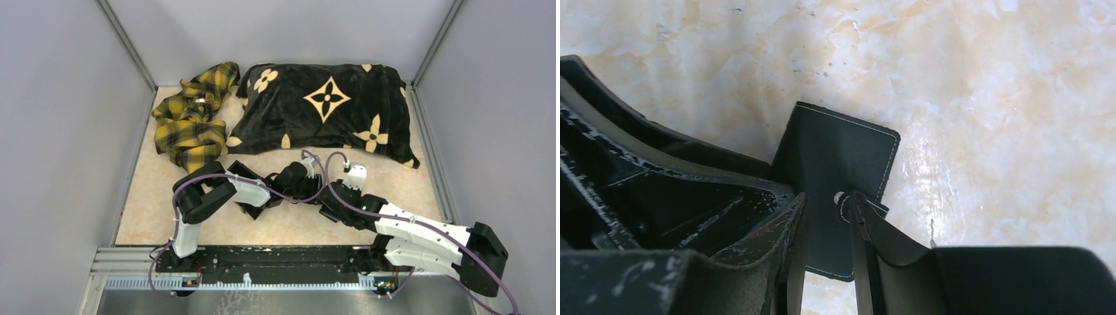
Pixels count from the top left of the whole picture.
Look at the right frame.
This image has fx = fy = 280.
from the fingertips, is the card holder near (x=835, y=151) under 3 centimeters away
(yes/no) no
